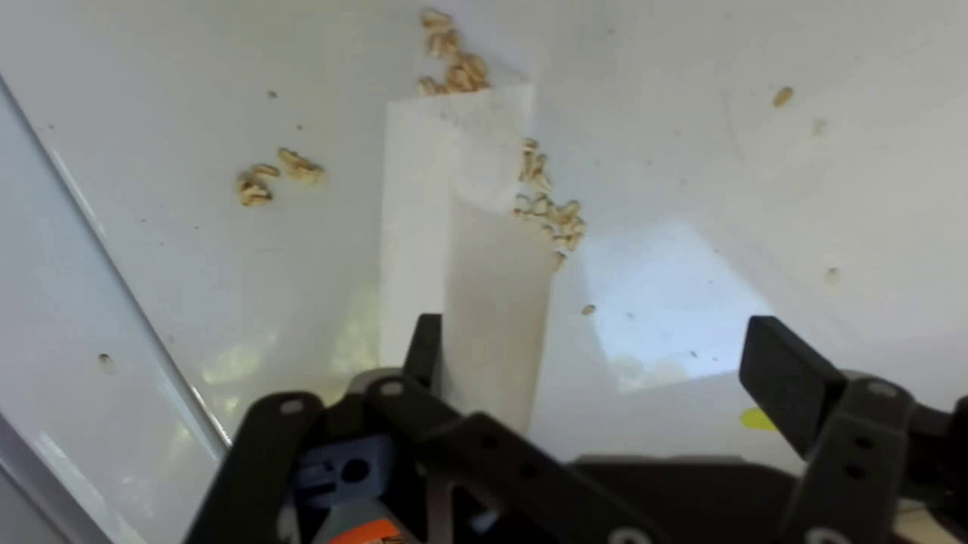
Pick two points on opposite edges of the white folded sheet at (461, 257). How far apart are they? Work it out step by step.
Real span ≈ 7.6 cm
Opposite edges: (380, 255), (559, 260)
Span in pixels = √((559 - 380)² + (260 - 255)²) = 179 px
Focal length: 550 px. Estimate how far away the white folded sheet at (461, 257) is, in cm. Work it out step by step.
Depth = focal length × real span / span in pixels = 550 × 7.6 / 179 = 23.4 cm
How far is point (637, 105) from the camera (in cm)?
20.8
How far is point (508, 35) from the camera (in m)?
0.193
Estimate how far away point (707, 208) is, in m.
0.232
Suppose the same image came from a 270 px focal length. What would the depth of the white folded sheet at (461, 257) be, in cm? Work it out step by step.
Depth = focal length × real span / span in pixels = 270 × 7.6 / 179 = 11.5 cm
